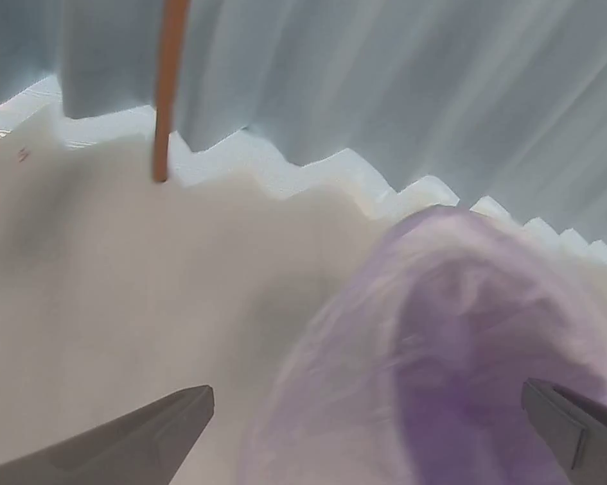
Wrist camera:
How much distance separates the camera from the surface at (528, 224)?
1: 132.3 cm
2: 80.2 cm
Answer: 2
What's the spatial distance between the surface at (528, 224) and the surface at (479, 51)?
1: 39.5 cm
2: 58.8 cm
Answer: 2
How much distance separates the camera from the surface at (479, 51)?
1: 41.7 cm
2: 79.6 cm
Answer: 1
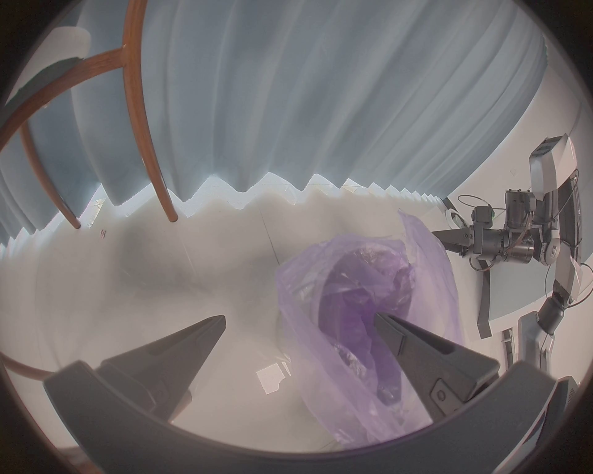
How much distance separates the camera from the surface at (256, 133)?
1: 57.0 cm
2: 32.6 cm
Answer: 2
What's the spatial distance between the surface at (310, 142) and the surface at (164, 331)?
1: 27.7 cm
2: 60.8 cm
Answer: 2
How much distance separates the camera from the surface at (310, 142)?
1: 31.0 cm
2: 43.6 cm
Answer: 2
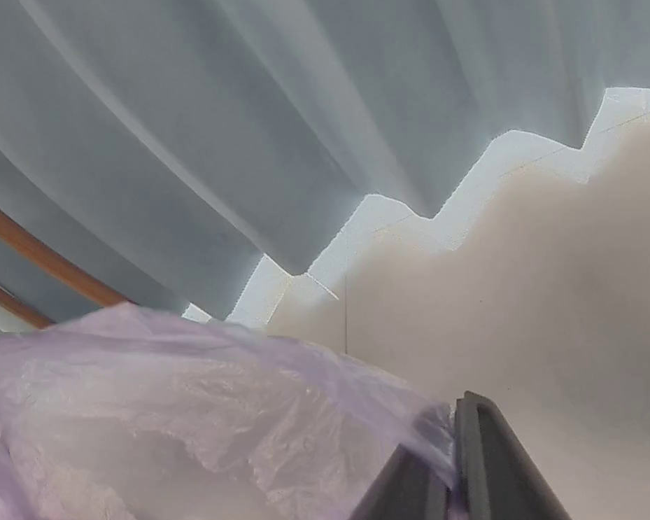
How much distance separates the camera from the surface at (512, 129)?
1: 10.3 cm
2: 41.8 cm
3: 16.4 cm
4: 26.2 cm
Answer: 2
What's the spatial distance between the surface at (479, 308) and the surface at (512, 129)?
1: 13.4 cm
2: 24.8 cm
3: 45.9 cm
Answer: 2
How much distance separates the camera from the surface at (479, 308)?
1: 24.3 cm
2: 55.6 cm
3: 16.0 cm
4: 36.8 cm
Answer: 4
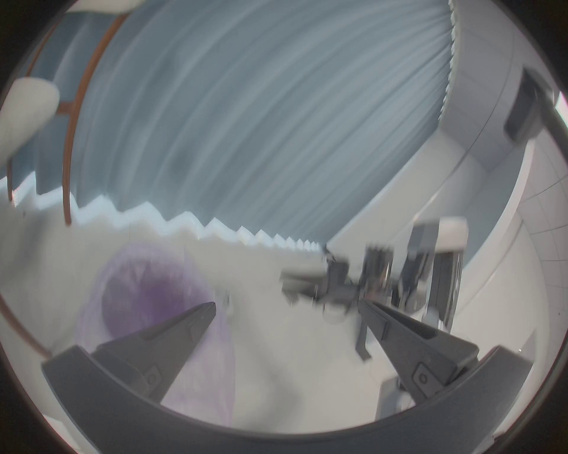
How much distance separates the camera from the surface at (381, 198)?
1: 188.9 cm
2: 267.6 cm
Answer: 1
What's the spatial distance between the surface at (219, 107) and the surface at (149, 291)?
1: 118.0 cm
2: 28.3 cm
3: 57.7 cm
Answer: 3
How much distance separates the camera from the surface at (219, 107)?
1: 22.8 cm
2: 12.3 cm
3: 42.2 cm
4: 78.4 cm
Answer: 3
